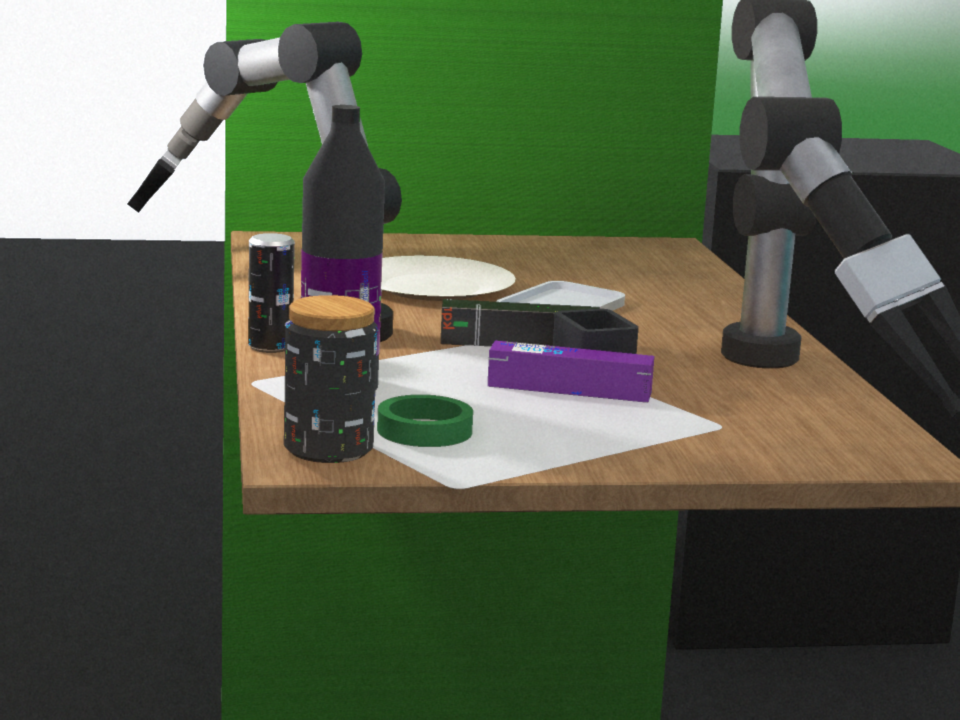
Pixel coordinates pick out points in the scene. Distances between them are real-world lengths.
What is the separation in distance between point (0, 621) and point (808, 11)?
6.583ft

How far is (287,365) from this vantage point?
166.7cm

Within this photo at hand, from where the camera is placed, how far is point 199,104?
2.252 m

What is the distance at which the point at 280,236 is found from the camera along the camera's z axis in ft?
6.611

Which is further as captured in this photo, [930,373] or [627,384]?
[627,384]

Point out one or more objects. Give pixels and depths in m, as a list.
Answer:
- plate (441, 277): 2.401 m
- box (570, 371): 1.915 m

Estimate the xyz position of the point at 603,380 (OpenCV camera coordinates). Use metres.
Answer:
(0.137, 0.023, 1.911)

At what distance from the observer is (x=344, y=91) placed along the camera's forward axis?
204.4 centimetres

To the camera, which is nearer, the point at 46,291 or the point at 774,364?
the point at 774,364

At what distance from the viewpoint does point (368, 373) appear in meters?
1.666

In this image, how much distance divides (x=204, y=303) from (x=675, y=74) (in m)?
3.108

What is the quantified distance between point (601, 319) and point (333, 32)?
0.467 m

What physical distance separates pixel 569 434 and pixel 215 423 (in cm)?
272.8

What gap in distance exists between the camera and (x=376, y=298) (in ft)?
6.131

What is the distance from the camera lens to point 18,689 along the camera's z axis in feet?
9.849

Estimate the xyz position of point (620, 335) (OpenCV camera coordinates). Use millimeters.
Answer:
(160, -28, 1956)

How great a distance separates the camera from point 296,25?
2.028 meters

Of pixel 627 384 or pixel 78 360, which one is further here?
pixel 78 360
